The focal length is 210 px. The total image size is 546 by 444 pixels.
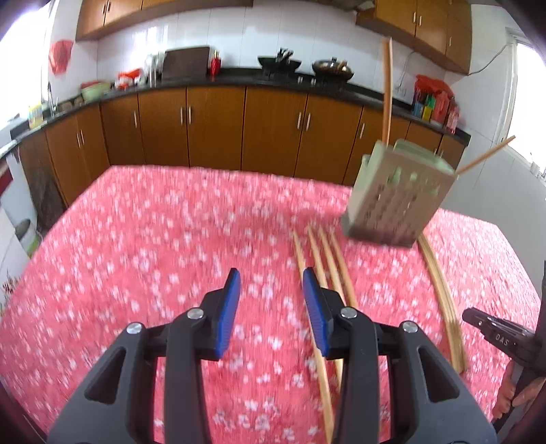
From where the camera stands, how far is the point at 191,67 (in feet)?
4.118

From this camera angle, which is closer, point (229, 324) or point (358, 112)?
point (229, 324)

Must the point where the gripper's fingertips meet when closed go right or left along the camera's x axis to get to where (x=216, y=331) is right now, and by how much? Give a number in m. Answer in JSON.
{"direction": "left", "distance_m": 0.021}

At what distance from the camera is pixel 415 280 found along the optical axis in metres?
0.230

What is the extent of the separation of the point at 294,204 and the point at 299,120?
1.050m

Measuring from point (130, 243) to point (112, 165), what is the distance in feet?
5.330

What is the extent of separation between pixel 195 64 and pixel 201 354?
1872mm

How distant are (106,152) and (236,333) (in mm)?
1765

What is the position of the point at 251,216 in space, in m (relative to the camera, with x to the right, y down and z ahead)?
(-0.029, -0.010, 0.292)

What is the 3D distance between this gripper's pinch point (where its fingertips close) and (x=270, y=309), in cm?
7.6

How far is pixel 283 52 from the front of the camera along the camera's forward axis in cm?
101.5

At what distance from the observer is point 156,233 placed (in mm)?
243

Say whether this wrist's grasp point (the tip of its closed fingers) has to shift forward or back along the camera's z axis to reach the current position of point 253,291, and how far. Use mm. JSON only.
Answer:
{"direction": "forward", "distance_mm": 72}

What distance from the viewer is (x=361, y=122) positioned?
116.1cm

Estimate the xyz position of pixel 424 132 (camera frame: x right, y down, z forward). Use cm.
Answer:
(113.4, -67.3, 114.9)

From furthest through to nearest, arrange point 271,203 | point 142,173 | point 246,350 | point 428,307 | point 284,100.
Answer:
point 284,100 > point 142,173 > point 271,203 > point 428,307 > point 246,350

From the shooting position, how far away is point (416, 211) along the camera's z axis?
0.234 m

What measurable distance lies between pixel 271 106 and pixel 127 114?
3.293 ft

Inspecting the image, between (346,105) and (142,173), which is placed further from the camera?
(346,105)

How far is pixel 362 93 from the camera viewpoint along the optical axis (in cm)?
145.8

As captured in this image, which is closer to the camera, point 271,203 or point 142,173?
point 271,203

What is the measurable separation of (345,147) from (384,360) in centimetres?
136.0

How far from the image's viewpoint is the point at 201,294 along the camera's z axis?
0.191m

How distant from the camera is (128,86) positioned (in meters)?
1.182

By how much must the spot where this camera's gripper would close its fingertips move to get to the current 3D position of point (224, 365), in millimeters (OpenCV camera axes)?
(-40, 83, 11)

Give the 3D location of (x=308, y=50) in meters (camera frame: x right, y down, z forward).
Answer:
(0.289, -1.389, 1.246)

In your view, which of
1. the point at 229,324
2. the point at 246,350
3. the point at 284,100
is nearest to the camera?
the point at 229,324
